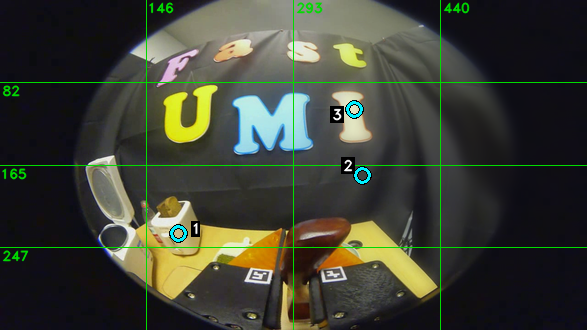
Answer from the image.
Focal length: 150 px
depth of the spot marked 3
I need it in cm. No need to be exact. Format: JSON {"answer_cm": 60}
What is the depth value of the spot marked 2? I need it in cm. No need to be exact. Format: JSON {"answer_cm": 61}
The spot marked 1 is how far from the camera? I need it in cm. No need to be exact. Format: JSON {"answer_cm": 28}
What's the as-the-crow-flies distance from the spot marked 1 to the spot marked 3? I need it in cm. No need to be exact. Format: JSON {"answer_cm": 86}
